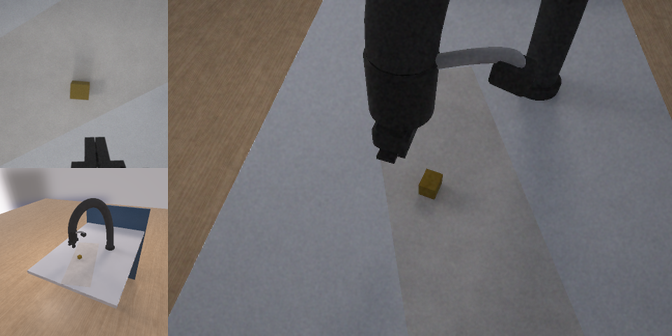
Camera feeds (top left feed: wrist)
1. How long would a straight line from the point at 38,65 to the block at 79,90 be? Reply in plain English.
Somewhere around 8.9 centimetres.
2. Between the block at 79,90 and the point at 117,120, which is at greater depth? Reply in plain English.
The point at 117,120 is further away.
3. From the camera, how far is the point at 47,38? Reply in plain English.
Close to 23.3 centimetres.
4. Give an estimate of the distance between the point at 54,47 and the point at 21,47. Reply in plain English.
I get 5.7 centimetres.
5. How far away does the point at 38,65 sit from the point where this was shot? Reply in plain English.
Close to 24.5 centimetres.
6. Estimate, in the real 3D scene, the distance from the point at 47,38 to the point at 58,71. Reply in plain English.
Estimated: 5.9 centimetres.
7. Estimate the distance that separates the point at 117,120 and the point at 116,1. Reply in plain English.
Around 21.5 centimetres.
